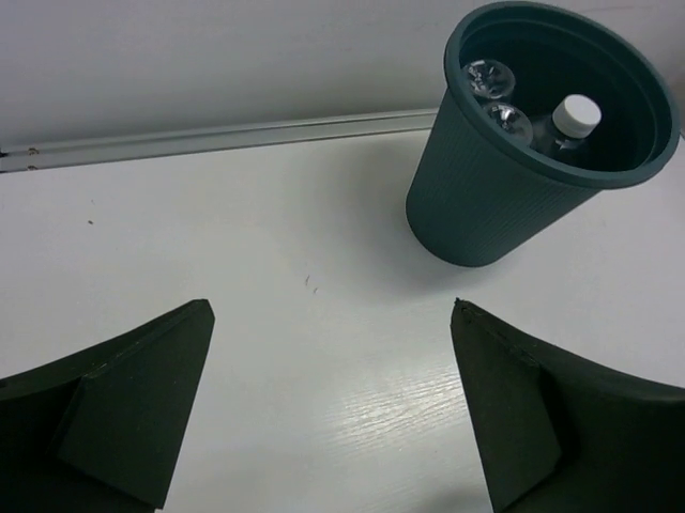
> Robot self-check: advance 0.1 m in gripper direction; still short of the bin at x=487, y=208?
Yes
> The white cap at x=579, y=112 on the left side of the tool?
No
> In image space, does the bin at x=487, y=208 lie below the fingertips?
No
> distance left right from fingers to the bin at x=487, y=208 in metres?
Right by 0.156 m
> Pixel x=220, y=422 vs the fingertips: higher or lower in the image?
Lower
